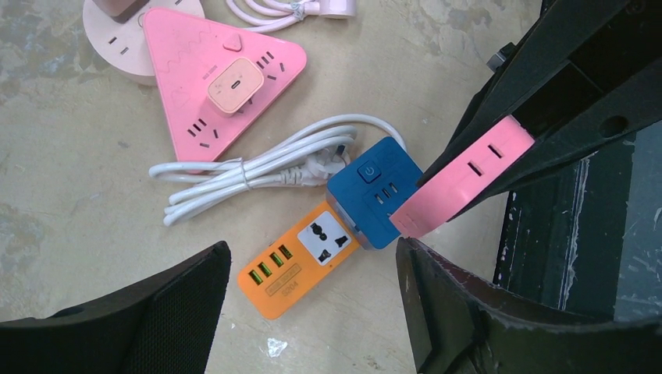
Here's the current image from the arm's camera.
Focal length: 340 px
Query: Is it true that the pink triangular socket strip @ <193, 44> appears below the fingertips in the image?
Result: no
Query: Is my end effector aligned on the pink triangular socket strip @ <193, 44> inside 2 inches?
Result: no
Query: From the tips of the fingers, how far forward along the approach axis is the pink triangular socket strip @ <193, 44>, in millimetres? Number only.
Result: 191
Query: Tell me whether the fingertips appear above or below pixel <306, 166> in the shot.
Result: below
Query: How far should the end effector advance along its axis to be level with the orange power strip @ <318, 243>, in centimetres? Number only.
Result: 7.1
